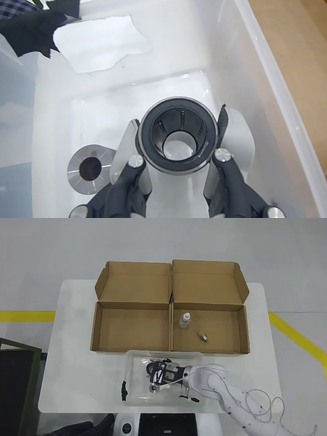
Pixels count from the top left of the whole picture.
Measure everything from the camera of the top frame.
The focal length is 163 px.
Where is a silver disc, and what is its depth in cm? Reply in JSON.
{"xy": [91, 170], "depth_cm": 12.9}
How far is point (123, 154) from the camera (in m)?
0.097
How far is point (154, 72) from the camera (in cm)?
19.1
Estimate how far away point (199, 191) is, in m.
0.164
